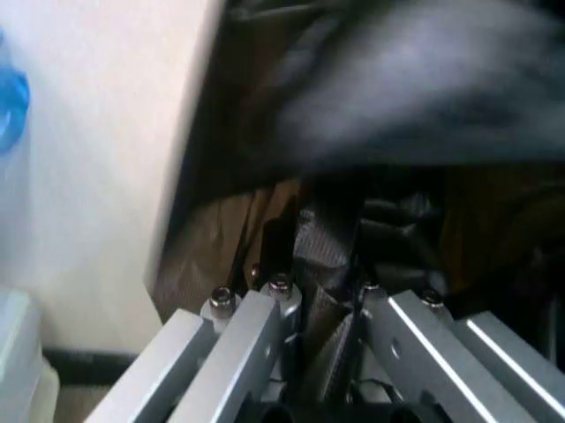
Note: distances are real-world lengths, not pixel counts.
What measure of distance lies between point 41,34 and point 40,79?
34 millimetres

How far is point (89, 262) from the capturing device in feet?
1.222

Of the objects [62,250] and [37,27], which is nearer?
[37,27]

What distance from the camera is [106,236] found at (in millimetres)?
362

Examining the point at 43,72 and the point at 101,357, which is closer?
the point at 43,72

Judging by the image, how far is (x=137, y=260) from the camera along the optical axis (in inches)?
14.89

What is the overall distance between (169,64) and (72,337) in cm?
33.3

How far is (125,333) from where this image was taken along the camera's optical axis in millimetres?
422

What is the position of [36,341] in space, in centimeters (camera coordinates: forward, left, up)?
(35.0, 30.1, -11.9)

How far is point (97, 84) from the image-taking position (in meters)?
0.297

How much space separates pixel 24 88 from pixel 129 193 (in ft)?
0.402

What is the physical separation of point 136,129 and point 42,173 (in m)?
0.117

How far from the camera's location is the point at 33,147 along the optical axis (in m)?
0.313

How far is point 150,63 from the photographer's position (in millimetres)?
295

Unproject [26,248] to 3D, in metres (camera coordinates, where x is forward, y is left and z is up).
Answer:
(0.356, 0.319, -0.034)

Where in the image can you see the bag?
(328, 255)

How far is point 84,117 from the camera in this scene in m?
0.308
